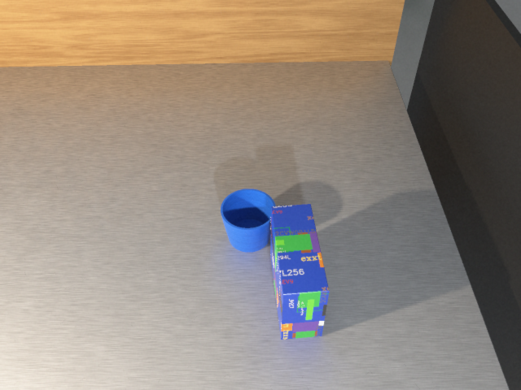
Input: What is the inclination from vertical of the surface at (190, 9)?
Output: 0°.
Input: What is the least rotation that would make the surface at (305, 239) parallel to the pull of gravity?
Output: 90°.
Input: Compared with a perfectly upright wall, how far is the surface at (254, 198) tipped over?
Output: 7°.
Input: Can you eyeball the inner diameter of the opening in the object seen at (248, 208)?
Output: 9.8cm.
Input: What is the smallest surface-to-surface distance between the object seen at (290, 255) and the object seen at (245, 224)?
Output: 1.1cm.
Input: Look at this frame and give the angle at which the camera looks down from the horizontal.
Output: 46°.
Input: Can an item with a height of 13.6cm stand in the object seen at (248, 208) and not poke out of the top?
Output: No.
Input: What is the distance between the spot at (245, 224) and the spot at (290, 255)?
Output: 23.8cm.
